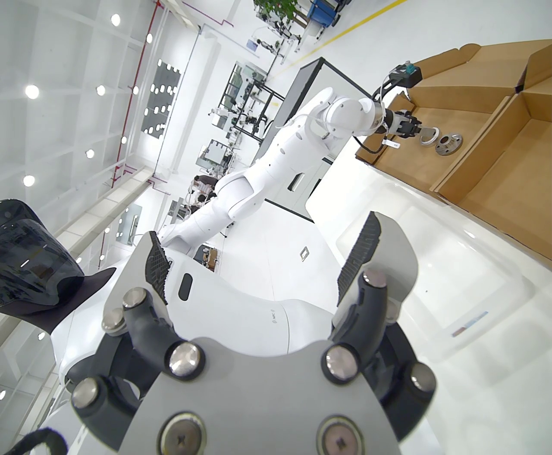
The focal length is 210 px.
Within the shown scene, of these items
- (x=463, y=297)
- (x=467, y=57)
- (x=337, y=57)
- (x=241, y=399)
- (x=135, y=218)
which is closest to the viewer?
(x=241, y=399)

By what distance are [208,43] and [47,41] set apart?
336.6 centimetres

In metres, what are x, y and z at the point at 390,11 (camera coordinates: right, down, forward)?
(1.561, -2.571, 2.224)

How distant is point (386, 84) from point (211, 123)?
5786mm

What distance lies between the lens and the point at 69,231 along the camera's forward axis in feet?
14.558

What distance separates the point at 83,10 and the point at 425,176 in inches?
199.46

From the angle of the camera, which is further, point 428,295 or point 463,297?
point 428,295

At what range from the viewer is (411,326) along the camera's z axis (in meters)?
0.386

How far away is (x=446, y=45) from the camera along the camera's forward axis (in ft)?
4.465

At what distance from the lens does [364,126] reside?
42.2 centimetres

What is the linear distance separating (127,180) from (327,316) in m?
6.665

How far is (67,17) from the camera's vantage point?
2636 millimetres

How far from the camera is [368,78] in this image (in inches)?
88.79

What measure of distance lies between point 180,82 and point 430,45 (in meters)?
5.367

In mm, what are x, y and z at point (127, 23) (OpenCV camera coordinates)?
(-2624, -3883, 3691)

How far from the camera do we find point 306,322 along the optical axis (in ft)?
1.668

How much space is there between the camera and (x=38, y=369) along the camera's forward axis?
403.6cm

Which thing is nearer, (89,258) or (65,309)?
(65,309)

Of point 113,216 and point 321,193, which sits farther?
point 113,216

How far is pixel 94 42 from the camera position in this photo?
3.292 metres

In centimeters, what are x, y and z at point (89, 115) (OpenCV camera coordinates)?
(-342.9, -213.7, 395.0)

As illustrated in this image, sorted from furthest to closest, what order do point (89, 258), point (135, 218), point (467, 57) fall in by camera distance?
1. point (135, 218)
2. point (89, 258)
3. point (467, 57)

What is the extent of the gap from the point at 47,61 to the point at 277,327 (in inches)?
185.19
